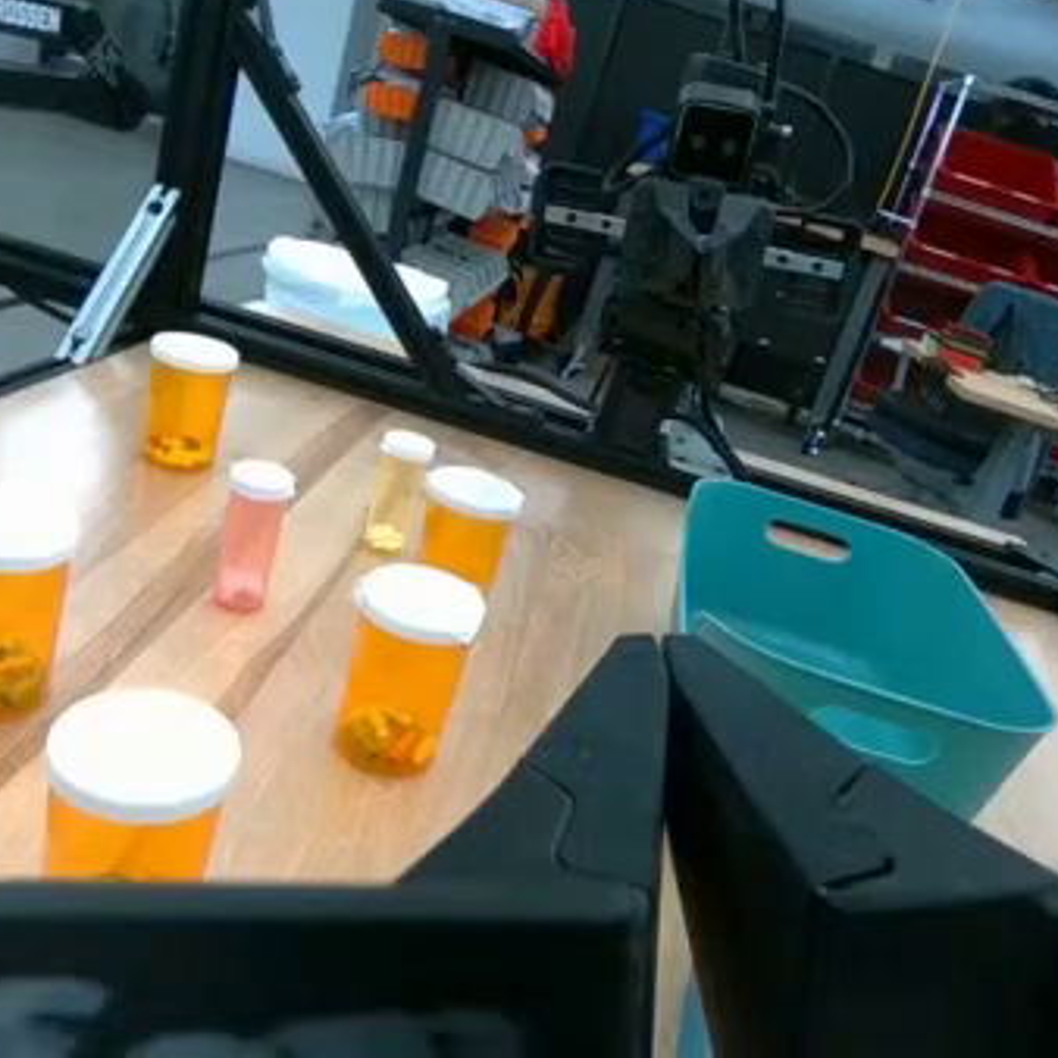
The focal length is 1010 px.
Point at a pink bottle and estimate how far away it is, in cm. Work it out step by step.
Location: (261, 480)
Edges: (243, 612), (265, 460)
Apparent size = sqrt((265 - 243)^2 + (612 - 460)^2) = 154 px
True size ≈ 6.7 cm
Distance from the camera = focal length * true size / apparent size = 1010 * 6.7 / 154 = 43.9 cm
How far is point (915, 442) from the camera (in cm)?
332.5
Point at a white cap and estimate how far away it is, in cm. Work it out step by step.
Location: (145, 755)
Edges: (45, 757), (239, 757)
Apparent size = 239 - 45 = 194 px
True size ≈ 4.4 cm
Distance from the camera = focal length * true size / apparent size = 1010 * 4.4 / 194 = 22.9 cm
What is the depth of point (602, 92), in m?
3.548
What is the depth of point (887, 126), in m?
3.882
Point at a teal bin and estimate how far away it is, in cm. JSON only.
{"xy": [834, 602], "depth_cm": 55.2}
